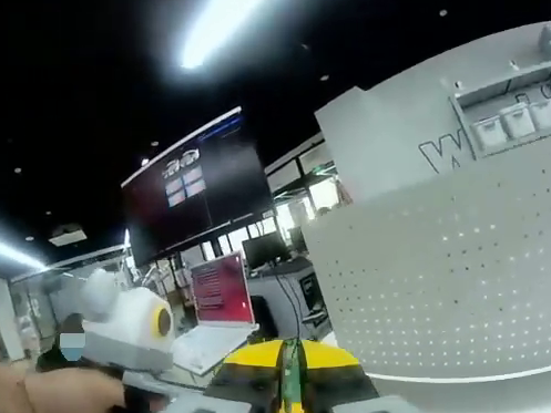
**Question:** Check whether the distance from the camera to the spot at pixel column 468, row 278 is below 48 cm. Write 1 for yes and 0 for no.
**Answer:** 1

